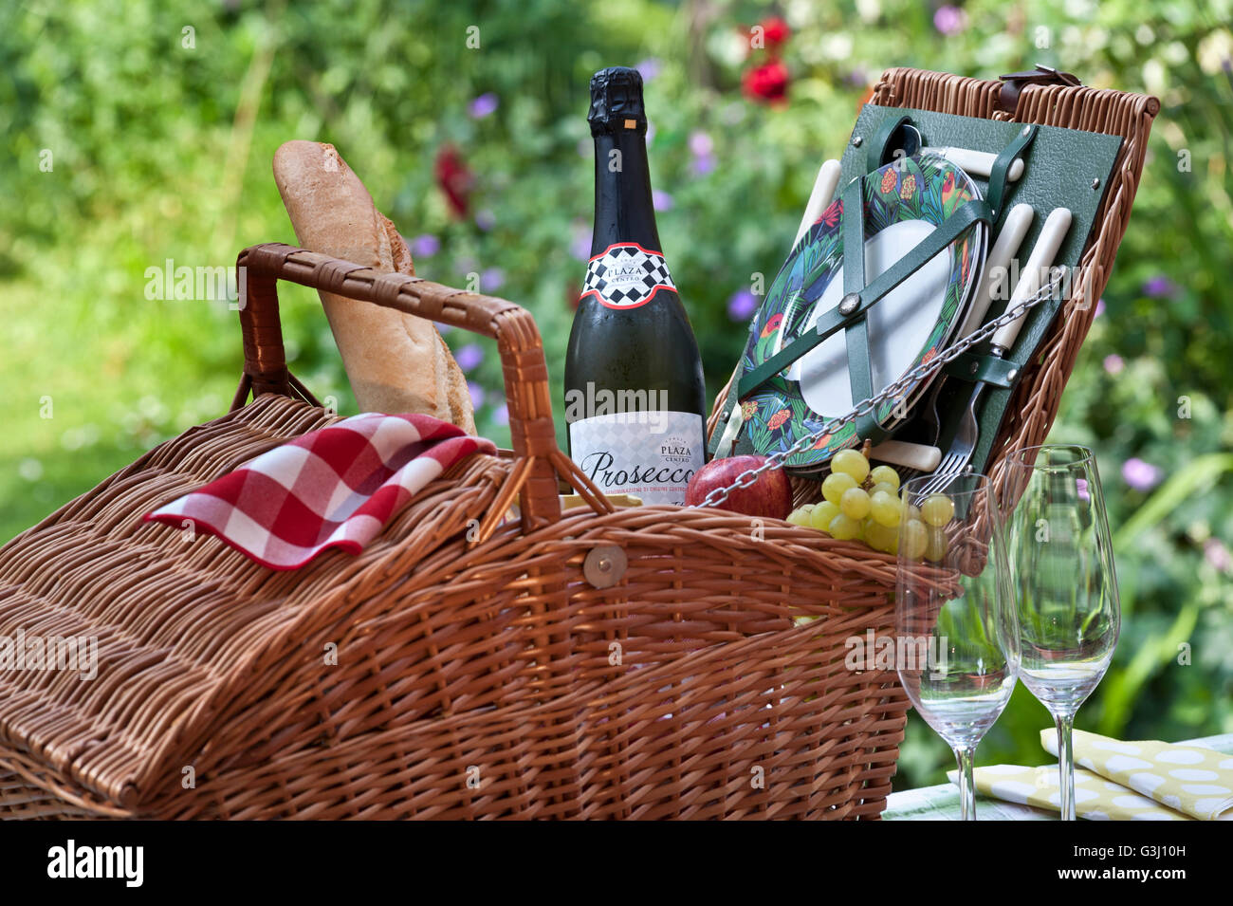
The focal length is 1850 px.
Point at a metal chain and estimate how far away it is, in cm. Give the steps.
Location: (889, 390)
Edge pixels: (697, 505), (1063, 279)
Apparent span = √((1063 - 697)² + (505 - 279)²) = 430 px
True span ≈ 26.2 cm
Depth = focal length × true span / apparent span = 1850 × 26.2 / 430 = 112.7 cm
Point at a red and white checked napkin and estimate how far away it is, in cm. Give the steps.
Location: (324, 487)
Edge pixels: (147, 519), (489, 440)
Apparent span = √((489 - 147)² + (519 - 440)²) = 351 px
True span ≈ 18.6 cm
Depth = focal length × true span / apparent span = 1850 × 18.6 / 351 = 98.0 cm
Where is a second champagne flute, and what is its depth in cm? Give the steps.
Location: (1063, 585)
Edge pixels: (1052, 445), (1074, 815)
Apparent span = √((1074 - 1052)² + (815 - 445)²) = 371 px
True span ≈ 19.7 cm
Depth = focal length × true span / apparent span = 1850 × 19.7 / 371 = 98.2 cm
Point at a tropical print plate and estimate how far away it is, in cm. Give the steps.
Location: (889, 320)
Edge pixels: (765, 453), (956, 167)
Apparent span = √((956 - 765)² + (453 - 167)²) = 344 px
True span ≈ 22.9 cm
Depth = focal length × true span / apparent span = 1850 × 22.9 / 344 = 123.2 cm
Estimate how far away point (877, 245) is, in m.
1.244
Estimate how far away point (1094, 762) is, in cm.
114.0
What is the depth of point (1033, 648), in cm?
97.8
